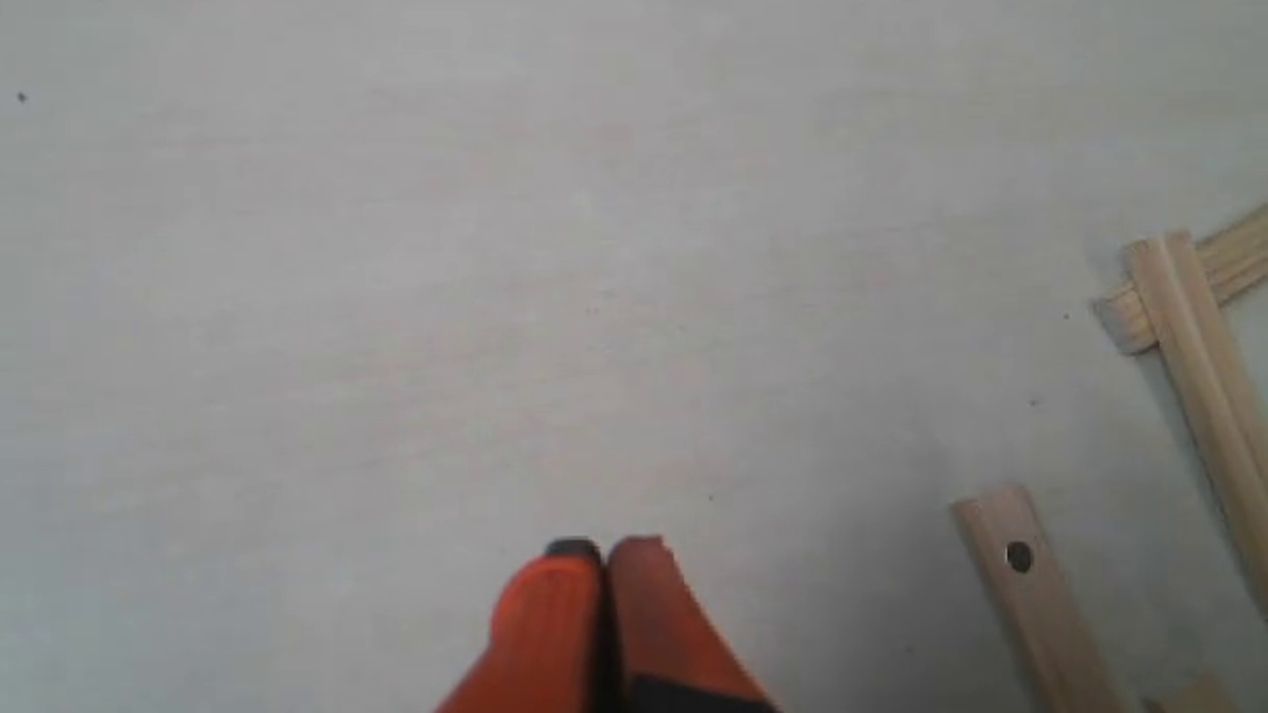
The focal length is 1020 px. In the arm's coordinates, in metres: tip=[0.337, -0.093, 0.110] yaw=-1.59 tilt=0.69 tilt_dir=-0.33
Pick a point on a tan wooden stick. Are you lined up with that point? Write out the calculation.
Tan wooden stick: pixel (1233, 255)
Where the gripper would land if lowered vertically: (469, 631)
Offset right in the image ~ 0.227 m
Offset up in the image ~ 0.113 m
Image right, in the arm's axes = (cos(yaw), sin(yaw)) = (cos(-1.59), sin(-1.59)) = (-0.019, -1.000)
Image up, in the arm's axes = (-sin(yaw), cos(yaw)) = (1.000, -0.019)
Move = offset right * image right + offset up * image up = 0.227 * (-0.019, -1.000) + 0.113 * (1.000, -0.019) = (0.109, -0.229) m
Goal = tip + move = (0.337, -0.093) + (0.109, -0.229) = (0.446, -0.322) m
Distance to move = sqrt(0.109**2 + (-0.229)**2) = 0.254 m
Lined up (within 0.02 m)? 0.254 >= 0.02, so no
